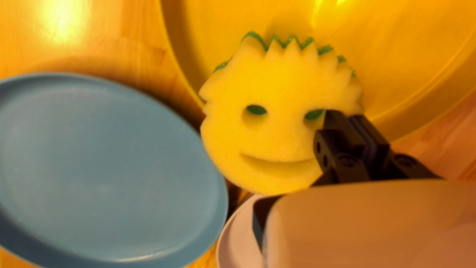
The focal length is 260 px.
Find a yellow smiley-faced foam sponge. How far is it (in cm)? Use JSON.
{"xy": [263, 139], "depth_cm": 15.6}
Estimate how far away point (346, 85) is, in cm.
14.1
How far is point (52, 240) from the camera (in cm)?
29.8
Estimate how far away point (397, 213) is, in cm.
6.9
